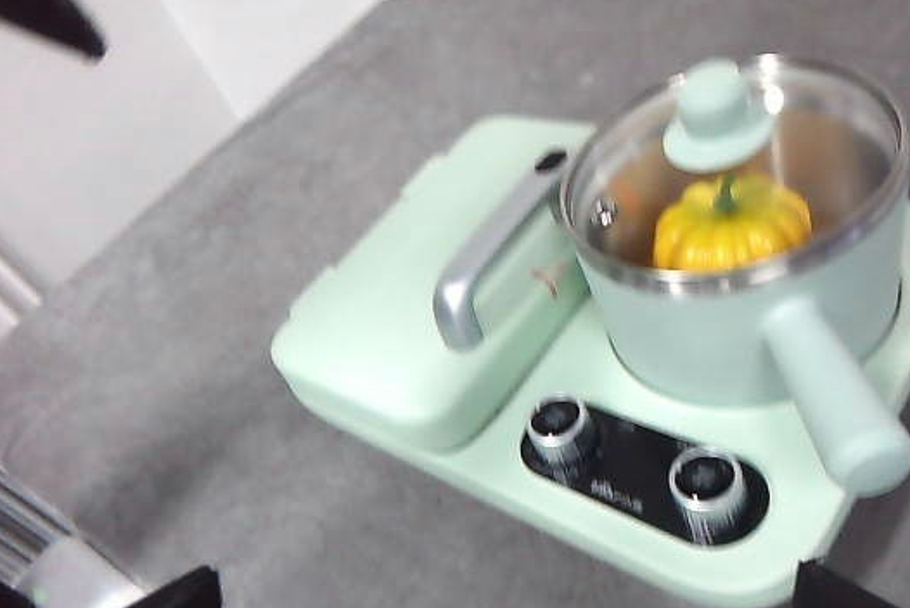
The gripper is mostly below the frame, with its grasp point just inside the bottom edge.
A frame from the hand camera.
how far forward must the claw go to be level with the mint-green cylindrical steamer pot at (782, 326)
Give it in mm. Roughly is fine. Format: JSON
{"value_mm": 227}
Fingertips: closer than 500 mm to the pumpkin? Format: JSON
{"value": true}
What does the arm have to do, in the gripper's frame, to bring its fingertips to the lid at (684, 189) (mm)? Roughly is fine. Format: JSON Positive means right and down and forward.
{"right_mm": 98, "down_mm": -26, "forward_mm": 340}
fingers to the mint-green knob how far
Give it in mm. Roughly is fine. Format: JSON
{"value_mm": 289}
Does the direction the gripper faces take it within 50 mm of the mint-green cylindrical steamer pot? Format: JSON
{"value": false}
